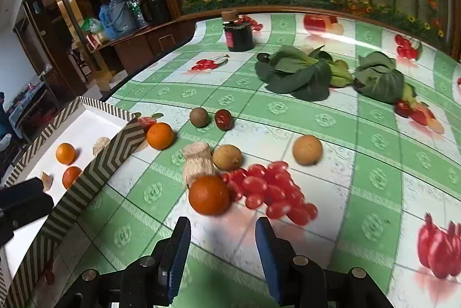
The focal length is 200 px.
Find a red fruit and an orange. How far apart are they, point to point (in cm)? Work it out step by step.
Red fruit: at (276, 210), depth ≈ 15.2 cm
Orange: at (208, 191), depth ≈ 14.4 cm
Gap in the image plane ≈ 5.6 cm
Depth gap = 15.2 − 14.4 = 0.8 cm
Distance = √(gap in the image plane² + depth gap²) = √(5.6² + 0.8²) = 5.7 cm
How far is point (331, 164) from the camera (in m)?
0.16
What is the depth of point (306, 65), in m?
0.23
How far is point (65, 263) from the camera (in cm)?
15.5
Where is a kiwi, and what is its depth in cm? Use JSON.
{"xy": [199, 116], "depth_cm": 21.8}
